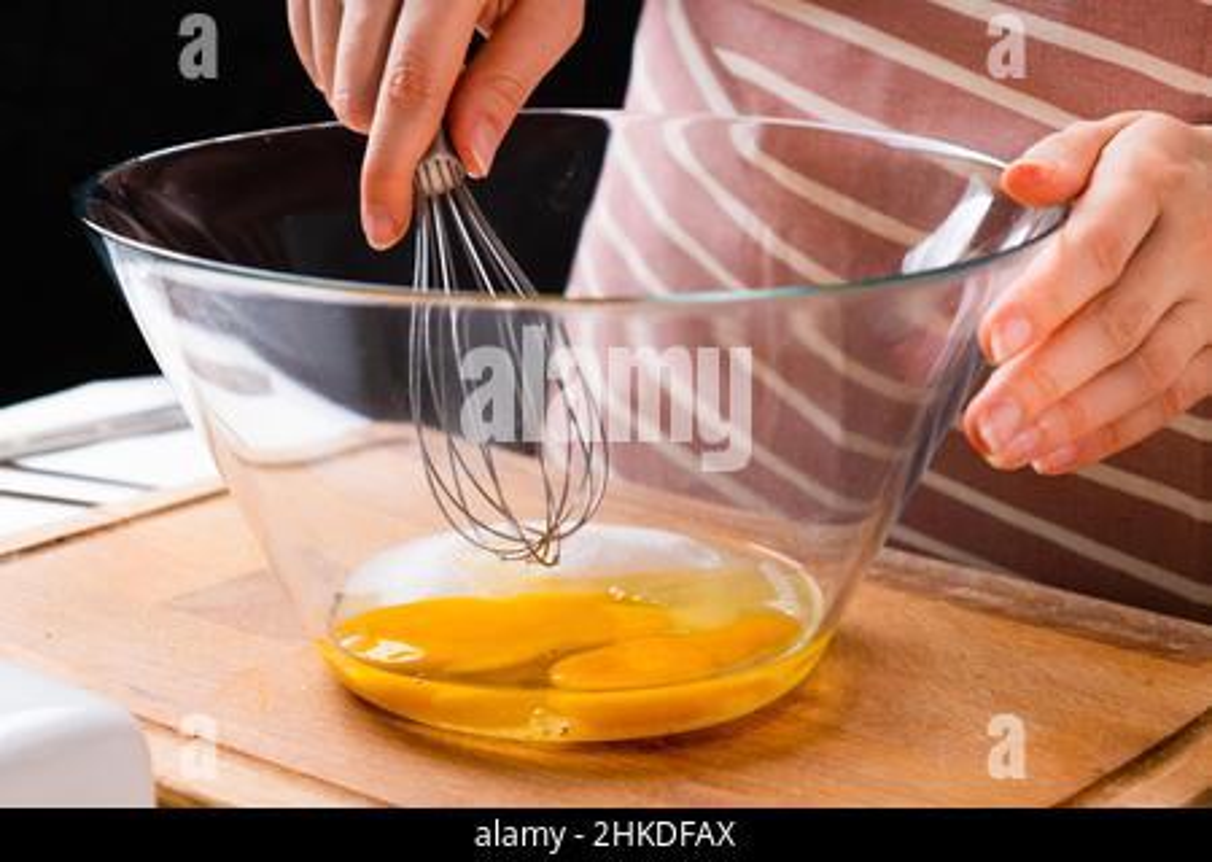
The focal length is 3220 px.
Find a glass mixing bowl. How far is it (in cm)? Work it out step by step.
Position in the image: (615, 373)
Opposite edges: (187, 405), (962, 389)
Apparent size = √((962 − 187)² + (405 − 389)²) = 775 px
Actual size ≈ 19.2 cm
Distance from the camera = focal length × actual size ÷ apparent size = 3220 × 19.2 ÷ 775 = 79.8 cm
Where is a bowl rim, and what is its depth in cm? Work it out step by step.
Position in the image: (558, 303)
Opposite edges: (90, 230), (1067, 214)
Apparent size = √((1067 − 90)² + (230 − 214)²) = 977 px
Actual size ≈ 22.1 cm
Distance from the camera = focal length × actual size ÷ apparent size = 3220 × 22.1 ÷ 977 = 72.8 cm
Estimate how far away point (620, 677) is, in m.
0.769
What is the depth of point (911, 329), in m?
0.752
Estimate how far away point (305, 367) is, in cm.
76.3
